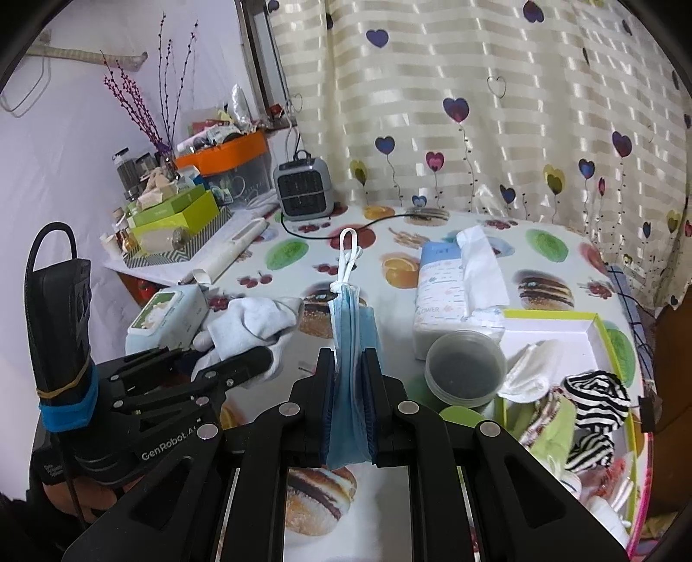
For this image, determine the depth of the folded blue mask at pixel (353, 346). Report lengths in centimetres. Number only. Answer: 11.7
Measure pixel (150, 340) to the folded blue mask at pixel (353, 346), straight line. Report lengths in centimetres. Number only. Answer: 29.8
Tell which is farther away: pixel (155, 481) or pixel (150, 340). Answer: pixel (150, 340)
How far back from the lens is pixel (452, 186) (centimetres)? Number only. Answer: 57.8
how about pixel (427, 73), is it farther than 68 cm from the camera
True or false? Answer: false
